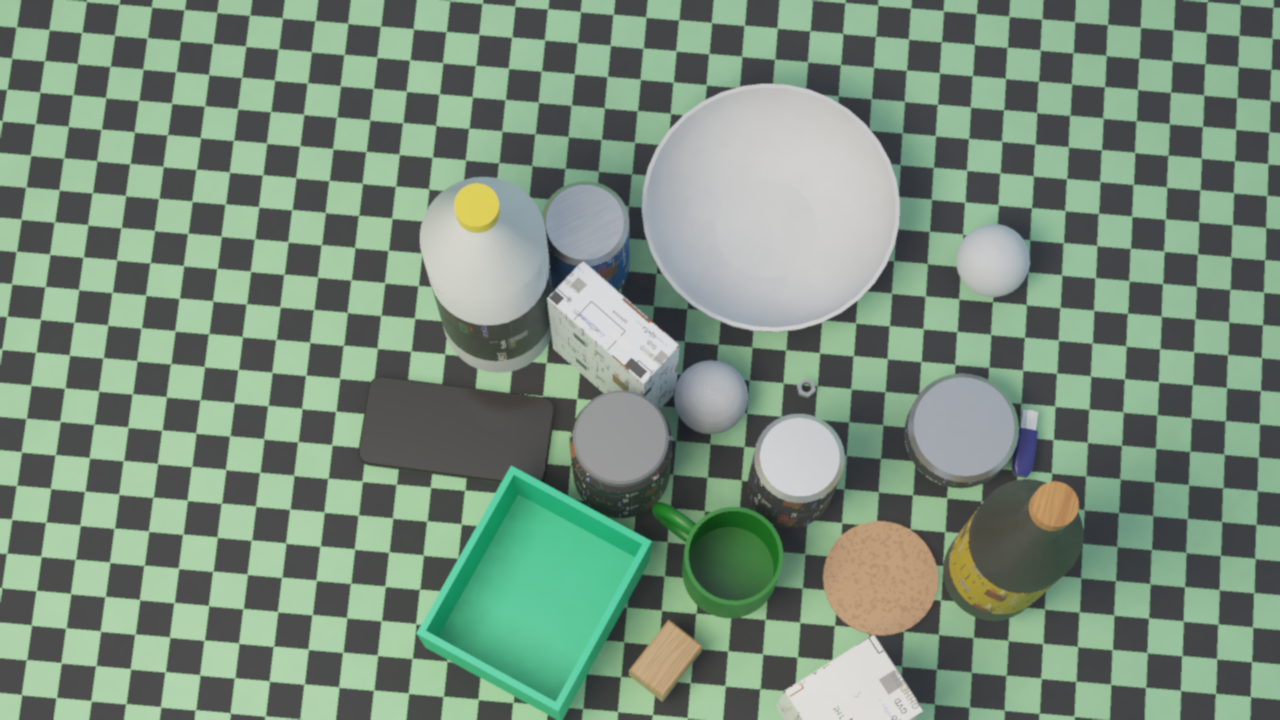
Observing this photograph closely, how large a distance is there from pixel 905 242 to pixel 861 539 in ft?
0.792

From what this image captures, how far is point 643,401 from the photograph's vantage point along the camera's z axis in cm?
186.4

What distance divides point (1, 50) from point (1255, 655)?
1.097 metres

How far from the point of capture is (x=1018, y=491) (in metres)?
1.774

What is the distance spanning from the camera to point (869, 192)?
201.3cm

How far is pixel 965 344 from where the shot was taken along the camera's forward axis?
201.7cm

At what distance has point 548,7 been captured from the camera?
2.079 metres

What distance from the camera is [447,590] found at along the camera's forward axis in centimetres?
188.3

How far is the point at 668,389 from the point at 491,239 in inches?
10.80

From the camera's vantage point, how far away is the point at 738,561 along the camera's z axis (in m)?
1.973

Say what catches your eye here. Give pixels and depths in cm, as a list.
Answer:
- plug (1025, 445): 198.6 cm
- bottle (489, 272): 176.4 cm

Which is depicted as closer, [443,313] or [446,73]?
[443,313]

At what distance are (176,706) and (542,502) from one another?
0.317 meters

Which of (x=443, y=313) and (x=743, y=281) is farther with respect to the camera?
(x=743, y=281)

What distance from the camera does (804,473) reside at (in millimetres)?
1869

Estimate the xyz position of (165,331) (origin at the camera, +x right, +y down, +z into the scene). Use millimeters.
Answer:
(-372, -22, 2016)

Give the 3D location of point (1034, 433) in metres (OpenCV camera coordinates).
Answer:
(0.305, 0.057, 1.988)
